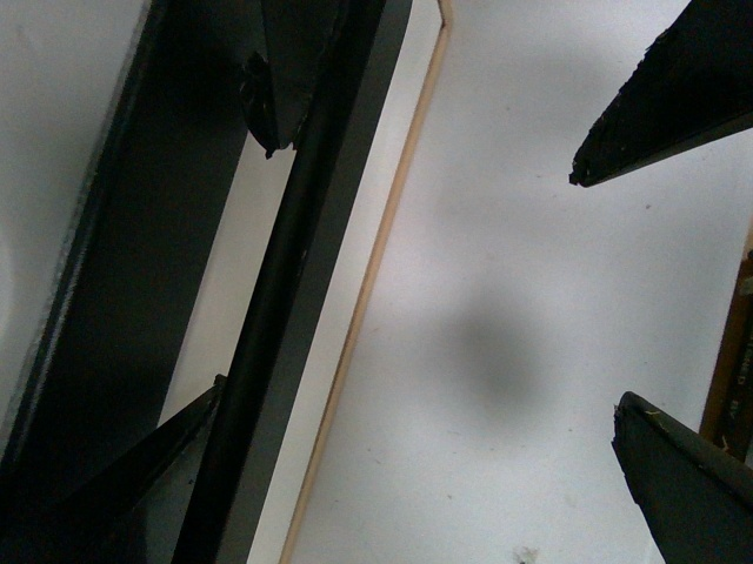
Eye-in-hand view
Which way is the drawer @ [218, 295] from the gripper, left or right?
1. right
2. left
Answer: 2. left
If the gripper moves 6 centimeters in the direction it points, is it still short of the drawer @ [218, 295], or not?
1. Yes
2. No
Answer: 2. No
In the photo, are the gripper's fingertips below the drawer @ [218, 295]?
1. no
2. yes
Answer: 2. yes
